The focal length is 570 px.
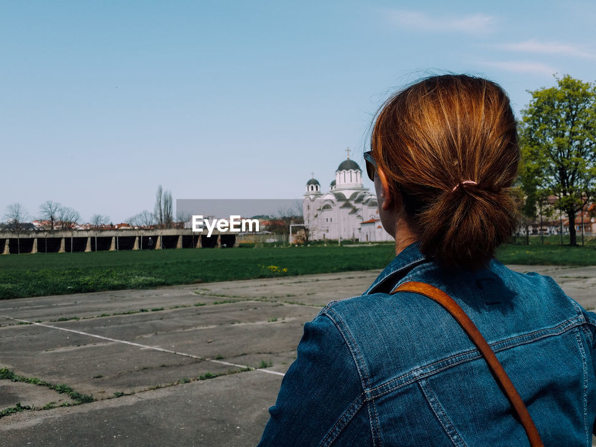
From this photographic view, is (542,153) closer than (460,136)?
No

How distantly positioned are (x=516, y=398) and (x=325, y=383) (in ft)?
1.08

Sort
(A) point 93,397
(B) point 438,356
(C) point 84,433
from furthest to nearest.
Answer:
1. (A) point 93,397
2. (C) point 84,433
3. (B) point 438,356

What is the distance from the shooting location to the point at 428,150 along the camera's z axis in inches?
41.6

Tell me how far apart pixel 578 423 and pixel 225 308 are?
11055mm

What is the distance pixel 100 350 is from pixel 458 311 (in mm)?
7330

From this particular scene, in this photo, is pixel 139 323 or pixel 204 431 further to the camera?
pixel 139 323

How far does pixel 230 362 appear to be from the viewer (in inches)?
267

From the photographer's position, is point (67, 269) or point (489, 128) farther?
point (67, 269)

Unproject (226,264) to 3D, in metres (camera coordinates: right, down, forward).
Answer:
(-3.15, 1.81, 25.05)

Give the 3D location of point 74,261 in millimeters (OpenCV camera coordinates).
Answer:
(-16472, 2766, 41928)

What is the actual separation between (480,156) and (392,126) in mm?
173

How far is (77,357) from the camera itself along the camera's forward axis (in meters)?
7.15

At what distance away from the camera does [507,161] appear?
112cm

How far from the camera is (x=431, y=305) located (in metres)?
0.99

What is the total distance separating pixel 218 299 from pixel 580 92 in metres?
37.4

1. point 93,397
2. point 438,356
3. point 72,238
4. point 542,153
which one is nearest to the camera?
point 438,356

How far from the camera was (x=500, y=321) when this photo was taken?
1.03 metres

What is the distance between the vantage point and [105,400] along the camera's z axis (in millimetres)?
5223

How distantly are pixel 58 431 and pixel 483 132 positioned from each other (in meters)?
4.43

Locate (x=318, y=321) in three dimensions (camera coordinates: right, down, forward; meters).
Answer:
(0.03, 0.16, 0.96)

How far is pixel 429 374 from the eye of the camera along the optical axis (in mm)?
949

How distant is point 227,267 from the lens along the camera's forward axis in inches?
939
